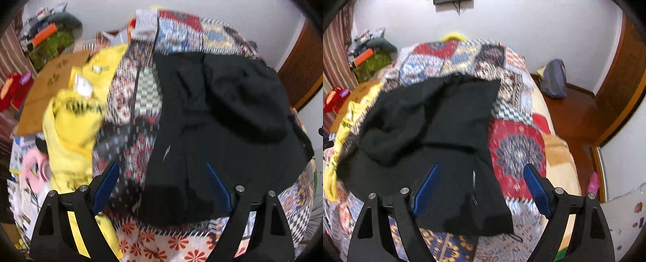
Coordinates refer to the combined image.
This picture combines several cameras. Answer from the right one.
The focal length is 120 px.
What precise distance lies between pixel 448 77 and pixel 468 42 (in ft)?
1.603

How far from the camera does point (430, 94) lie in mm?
263

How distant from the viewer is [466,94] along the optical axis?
31.9 centimetres

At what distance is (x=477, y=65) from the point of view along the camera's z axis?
1.528ft

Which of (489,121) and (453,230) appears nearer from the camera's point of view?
(453,230)

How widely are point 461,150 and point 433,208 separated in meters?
0.132

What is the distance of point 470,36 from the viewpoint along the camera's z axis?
1063mm

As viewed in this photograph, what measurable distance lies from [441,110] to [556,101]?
4.312 ft

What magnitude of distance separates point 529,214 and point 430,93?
34.7 cm

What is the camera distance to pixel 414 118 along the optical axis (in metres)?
0.243

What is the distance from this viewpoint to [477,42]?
1.969 ft

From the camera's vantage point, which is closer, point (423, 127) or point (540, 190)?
point (540, 190)

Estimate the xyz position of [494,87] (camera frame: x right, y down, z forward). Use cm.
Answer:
(3.8, -13.6, 34.2)

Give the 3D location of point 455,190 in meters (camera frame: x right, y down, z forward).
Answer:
(-0.046, 0.103, 0.203)

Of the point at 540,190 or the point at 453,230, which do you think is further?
the point at 453,230

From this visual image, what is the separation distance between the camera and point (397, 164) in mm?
223

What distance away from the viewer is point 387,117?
23.8cm
